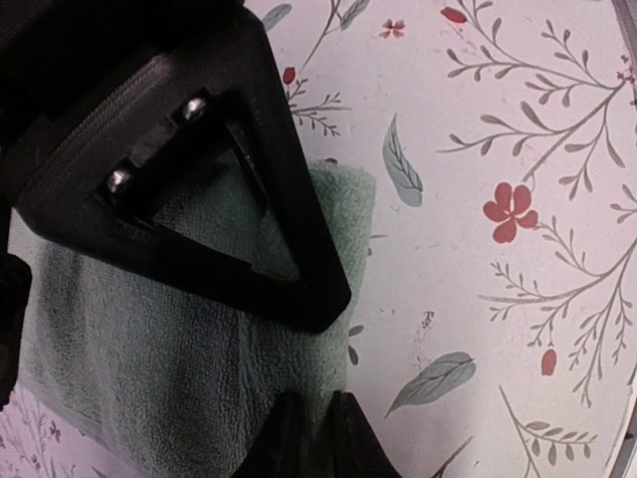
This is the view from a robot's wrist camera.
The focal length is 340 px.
To grasp the pale sage-green terry hand towel at [149, 378], the jaws have to slide left.
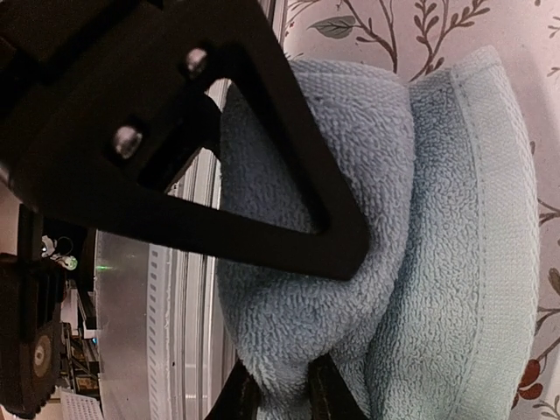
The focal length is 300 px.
To grasp the light blue terry towel at [455, 219], the jaws have to slide right.
